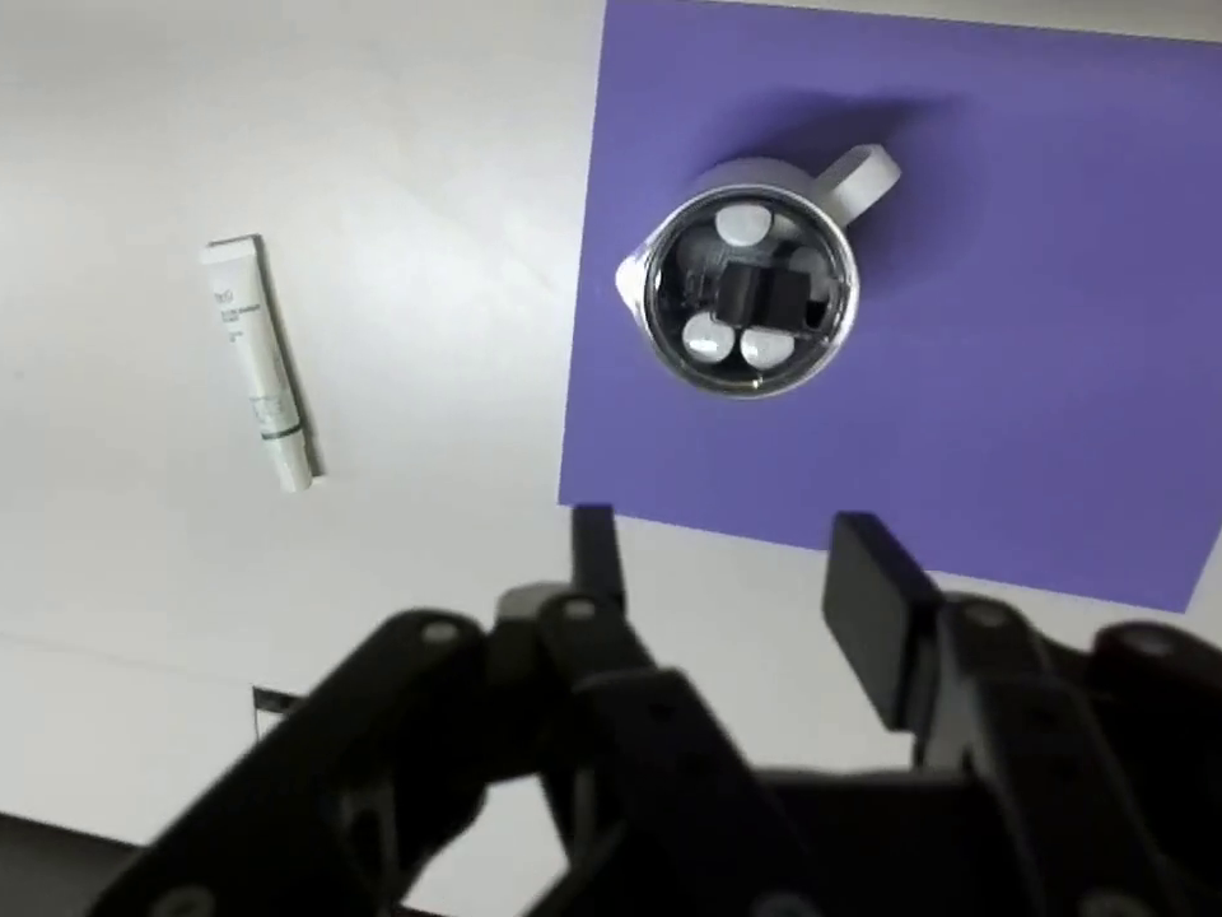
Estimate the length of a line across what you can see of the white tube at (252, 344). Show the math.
Physical span ≈ 14.3 cm
Edges: (226, 242), (290, 491)
Span in the image = √((290 - 226)² + (491 - 242)²) = 257 px
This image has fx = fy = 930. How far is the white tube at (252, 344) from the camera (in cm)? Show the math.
Depth = focal length × physical span / span in the image = 930 × 14.3 / 257 = 51.7 cm
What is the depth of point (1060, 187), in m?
0.415
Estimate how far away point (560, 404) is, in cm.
50.8
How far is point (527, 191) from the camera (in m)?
0.466
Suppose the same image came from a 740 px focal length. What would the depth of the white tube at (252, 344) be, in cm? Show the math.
Depth = focal length × physical span / span in the image = 740 × 14.3 / 257 = 41.2 cm
